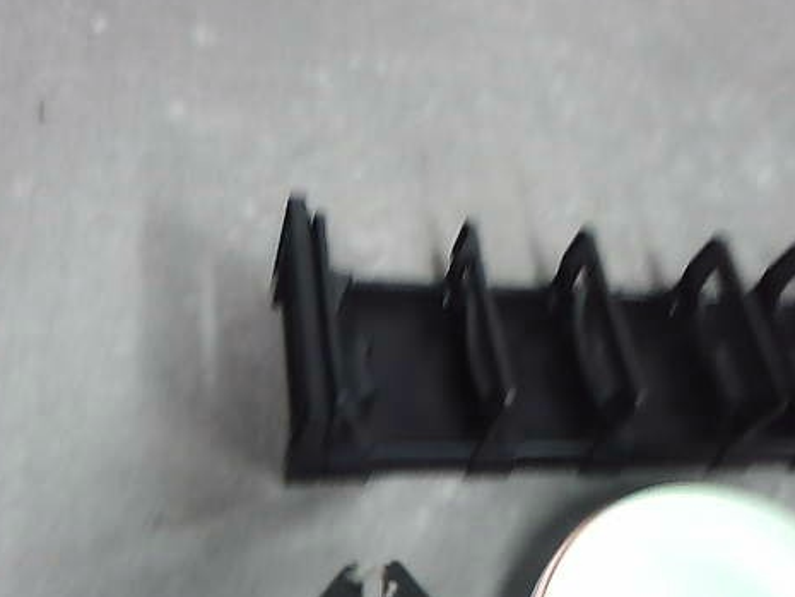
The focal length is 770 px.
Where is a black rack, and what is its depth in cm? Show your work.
Position in the image: (457, 372)
Edges: (590, 233), (590, 467)
Size in the image = 467 − 233 = 234 px
Physical size ≈ 12.1 cm
Distance from the camera = focal length × physical size ÷ size in the image = 770 × 12.1 ÷ 234 = 39.8 cm
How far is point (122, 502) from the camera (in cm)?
35.9
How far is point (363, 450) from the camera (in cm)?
36.9
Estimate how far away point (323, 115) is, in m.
0.51
